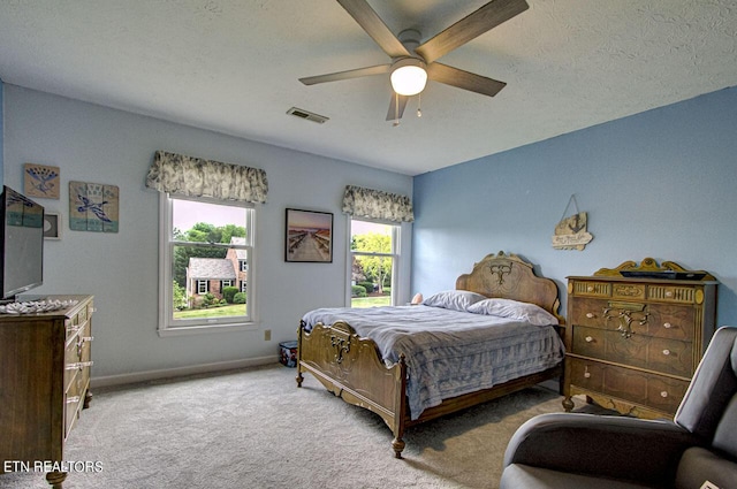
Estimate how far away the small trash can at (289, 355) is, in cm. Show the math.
Edges: (288, 341), (288, 367)
Real size ≈ 29.7 cm
Size in pixels = 367 − 341 = 26 px
Focal length ≈ 350 px
Distance = focal length × real size ÷ size in pixels = 350 × 29.7 ÷ 26 = 399.8 cm
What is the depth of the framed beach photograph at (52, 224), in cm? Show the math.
Edges: (51, 212), (51, 239)
Real size ≈ 22.9 cm
Size in pixels = 239 − 212 = 27 px
Distance = focal length × real size ÷ size in pixels = 350 × 22.9 ÷ 27 = 296.9 cm
